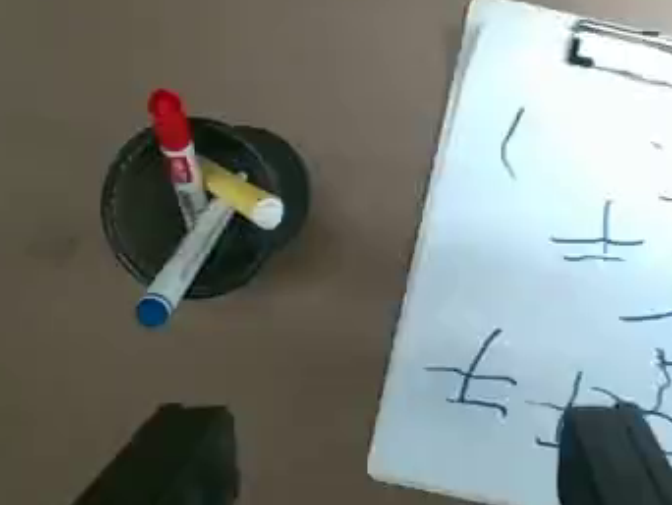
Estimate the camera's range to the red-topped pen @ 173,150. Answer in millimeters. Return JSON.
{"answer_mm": 354}
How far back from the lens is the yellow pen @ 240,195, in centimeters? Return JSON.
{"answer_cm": 36.7}
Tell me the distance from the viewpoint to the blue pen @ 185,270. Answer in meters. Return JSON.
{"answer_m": 0.367}
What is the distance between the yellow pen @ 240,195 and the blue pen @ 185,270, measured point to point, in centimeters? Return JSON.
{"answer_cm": 4.2}
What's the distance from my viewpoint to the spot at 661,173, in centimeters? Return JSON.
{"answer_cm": 43.7}
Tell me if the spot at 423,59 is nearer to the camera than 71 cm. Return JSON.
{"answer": true}
